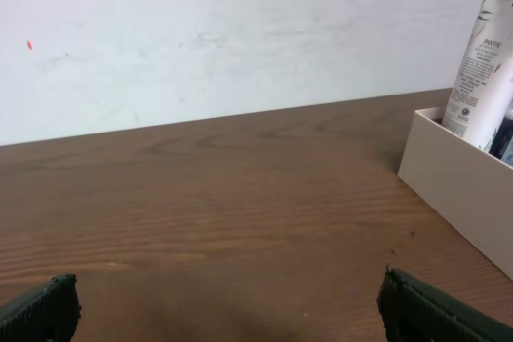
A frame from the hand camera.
Say whether the tube is less than 0.2 m from the pincer tips. (Y/N)
N
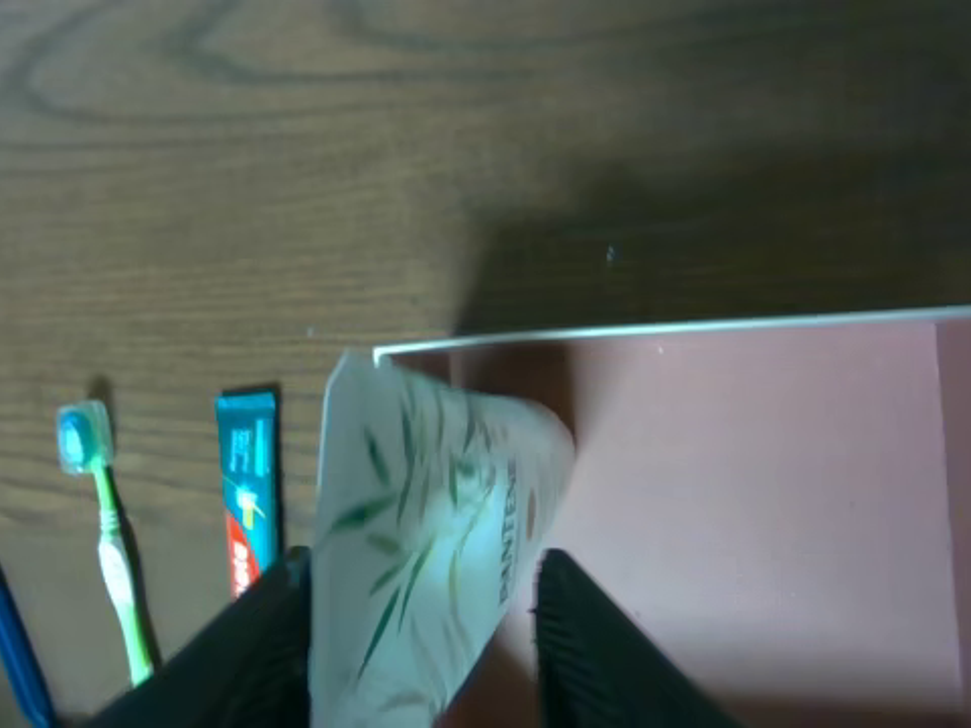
Say whether the green toothbrush is less than 0.15 m from the pincer tips. (Y/N)
N
